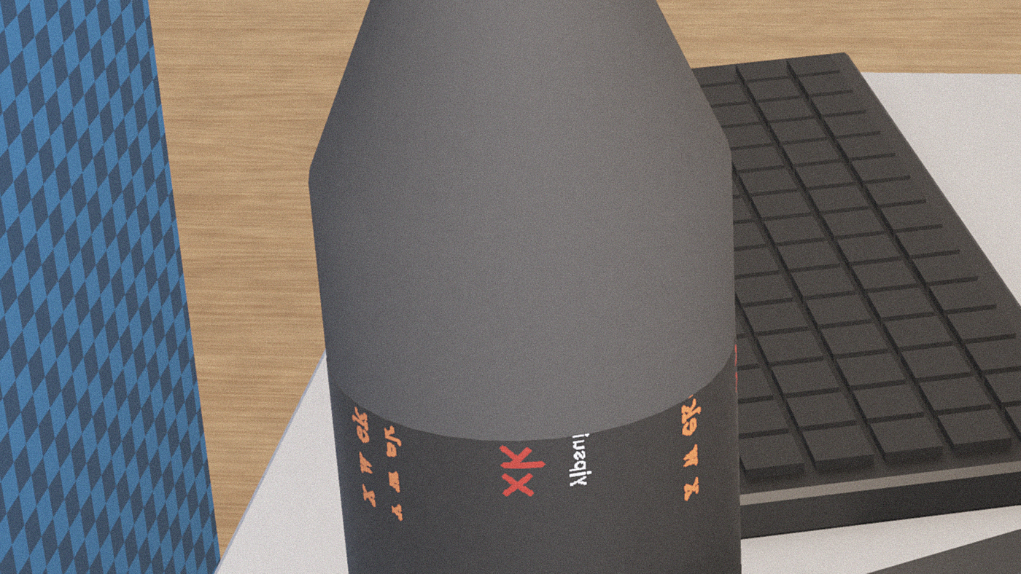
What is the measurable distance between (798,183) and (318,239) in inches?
16.54

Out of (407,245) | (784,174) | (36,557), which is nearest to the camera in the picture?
(407,245)

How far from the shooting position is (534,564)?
0.461 metres

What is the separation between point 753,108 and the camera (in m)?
0.919

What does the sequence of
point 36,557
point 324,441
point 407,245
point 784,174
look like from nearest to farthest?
point 407,245 → point 324,441 → point 784,174 → point 36,557

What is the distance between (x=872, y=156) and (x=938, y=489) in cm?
20.2

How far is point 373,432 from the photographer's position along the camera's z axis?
464mm

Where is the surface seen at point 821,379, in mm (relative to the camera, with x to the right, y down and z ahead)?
(88, 26, 735)

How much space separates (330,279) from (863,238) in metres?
0.382

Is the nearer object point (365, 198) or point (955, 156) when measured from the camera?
point (365, 198)

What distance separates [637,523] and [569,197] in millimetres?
65

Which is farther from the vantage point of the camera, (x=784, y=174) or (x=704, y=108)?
(x=784, y=174)

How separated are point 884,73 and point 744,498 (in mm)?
329

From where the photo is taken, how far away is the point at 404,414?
1.495 ft

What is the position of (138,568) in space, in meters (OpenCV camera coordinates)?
(-0.148, 0.112, 1.036)

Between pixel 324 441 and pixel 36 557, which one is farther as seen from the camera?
pixel 36 557

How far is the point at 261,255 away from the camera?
8.953 ft

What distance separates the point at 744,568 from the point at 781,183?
20.6 centimetres

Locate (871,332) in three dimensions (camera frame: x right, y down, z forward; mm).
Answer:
(105, 13, 758)

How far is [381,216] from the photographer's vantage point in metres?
0.441

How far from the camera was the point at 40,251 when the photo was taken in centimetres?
92.0

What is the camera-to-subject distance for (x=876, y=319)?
772mm

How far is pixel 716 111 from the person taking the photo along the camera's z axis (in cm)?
91.2
